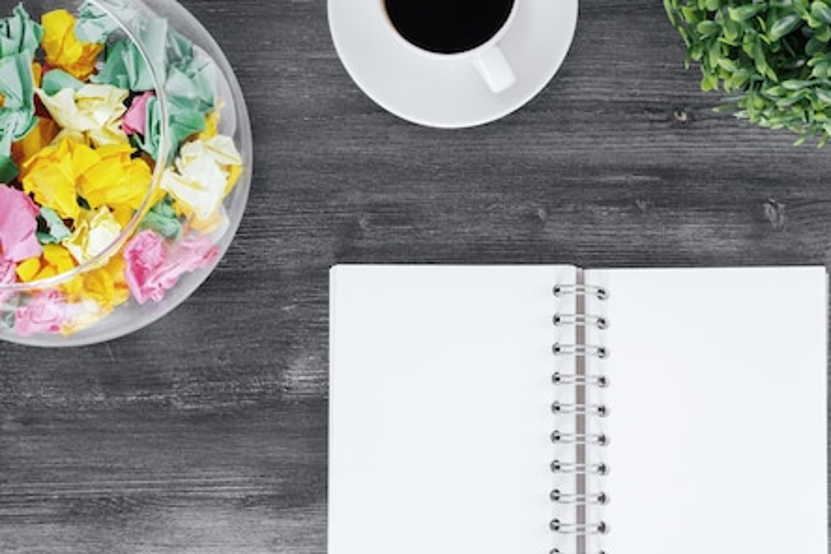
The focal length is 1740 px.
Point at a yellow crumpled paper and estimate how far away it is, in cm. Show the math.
Position in the image: (87, 178)
Endpoints: (23, 171), (161, 193)
Span in the image = sqrt((161 - 23)^2 + (193 - 171)^2) = 140 px
True span: about 5.8 cm
Distance from the camera = focal length * true span / span in the image = 1740 * 5.8 / 140 = 72.1 cm
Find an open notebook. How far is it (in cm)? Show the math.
Position in the image: (579, 438)
Endpoints: (332, 435), (826, 442)
Span in the image = sqrt((826 - 332)^2 + (442 - 435)^2) = 494 px
True span: about 22.7 cm
Distance from the camera = focal length * true span / span in the image = 1740 * 22.7 / 494 = 80.0 cm
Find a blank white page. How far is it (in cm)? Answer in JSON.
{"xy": [715, 440], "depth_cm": 80.2}
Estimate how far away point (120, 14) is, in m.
0.720
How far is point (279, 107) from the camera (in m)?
0.791
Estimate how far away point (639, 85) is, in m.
0.795
